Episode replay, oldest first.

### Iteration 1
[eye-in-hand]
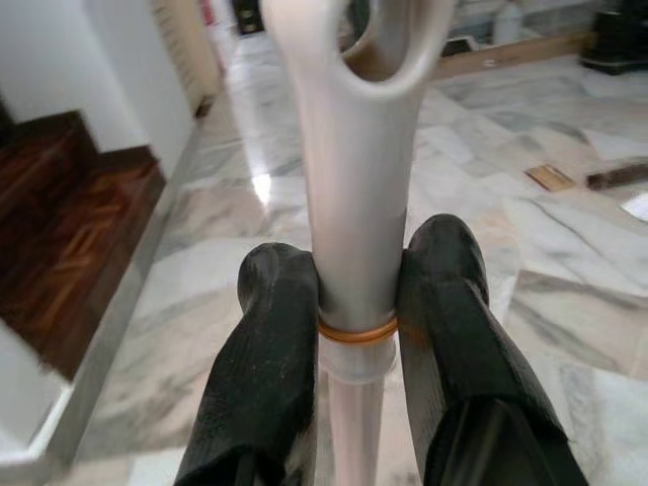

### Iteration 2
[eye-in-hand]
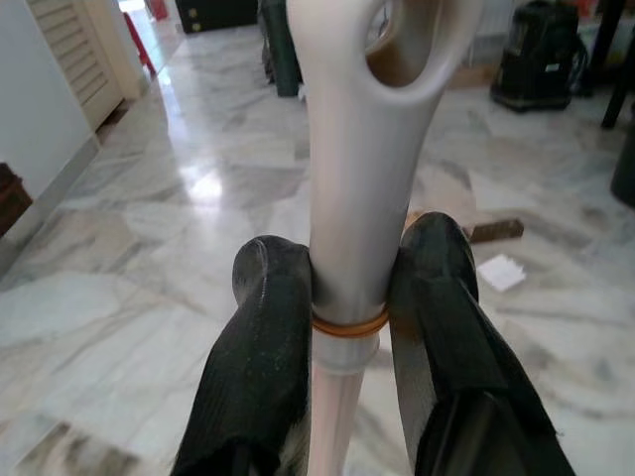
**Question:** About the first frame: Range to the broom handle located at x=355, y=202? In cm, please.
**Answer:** The depth is 8 cm.

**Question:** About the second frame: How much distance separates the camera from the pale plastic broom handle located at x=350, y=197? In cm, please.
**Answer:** Somewhere near 8 cm.

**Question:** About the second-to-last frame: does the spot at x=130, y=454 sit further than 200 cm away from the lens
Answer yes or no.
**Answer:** no

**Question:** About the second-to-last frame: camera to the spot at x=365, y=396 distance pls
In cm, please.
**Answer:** Close to 12 cm.

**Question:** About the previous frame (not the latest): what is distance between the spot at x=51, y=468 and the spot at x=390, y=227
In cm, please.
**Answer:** That's roughly 105 cm.

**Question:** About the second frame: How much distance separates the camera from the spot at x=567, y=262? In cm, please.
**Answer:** The depth is 109 cm.

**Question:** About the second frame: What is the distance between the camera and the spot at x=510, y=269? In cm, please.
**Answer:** It's roughly 107 cm from the lens.

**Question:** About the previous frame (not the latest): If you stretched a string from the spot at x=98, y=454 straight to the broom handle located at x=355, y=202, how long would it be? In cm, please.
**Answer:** Somewhere around 105 cm.

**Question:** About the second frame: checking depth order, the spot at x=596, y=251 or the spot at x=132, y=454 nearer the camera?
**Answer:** It's the spot at x=132, y=454.

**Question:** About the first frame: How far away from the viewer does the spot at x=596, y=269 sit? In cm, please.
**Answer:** Somewhere near 103 cm.

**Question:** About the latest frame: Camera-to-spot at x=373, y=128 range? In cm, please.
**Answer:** I'd estimate 7 cm.

